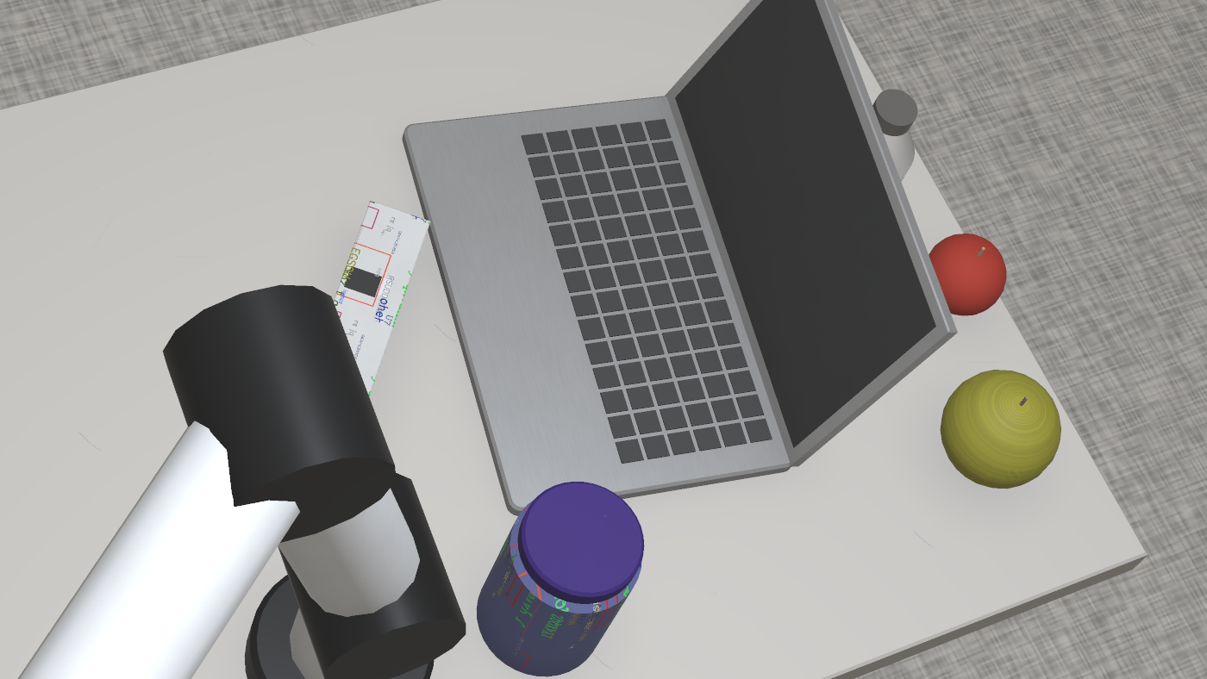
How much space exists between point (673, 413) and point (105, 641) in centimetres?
64.5

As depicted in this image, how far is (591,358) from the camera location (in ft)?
5.764

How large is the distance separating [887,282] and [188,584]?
62.9cm

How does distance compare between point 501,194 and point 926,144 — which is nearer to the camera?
point 501,194

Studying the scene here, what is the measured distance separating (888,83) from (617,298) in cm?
142.3

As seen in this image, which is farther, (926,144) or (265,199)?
(926,144)

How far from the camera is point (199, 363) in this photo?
1.224 meters

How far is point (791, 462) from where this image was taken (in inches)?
69.09

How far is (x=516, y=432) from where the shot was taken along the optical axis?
1717 millimetres

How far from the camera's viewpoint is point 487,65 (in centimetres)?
186.9

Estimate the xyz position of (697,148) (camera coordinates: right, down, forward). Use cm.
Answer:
(6.8, -13.8, 184.5)

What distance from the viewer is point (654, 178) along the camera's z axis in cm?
184.0

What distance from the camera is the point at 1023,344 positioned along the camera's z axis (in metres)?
1.864

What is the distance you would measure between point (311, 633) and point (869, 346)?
433mm

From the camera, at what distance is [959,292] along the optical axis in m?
1.821

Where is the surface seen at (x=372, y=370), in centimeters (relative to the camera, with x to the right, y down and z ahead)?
(-15.2, 2.1, 168.4)
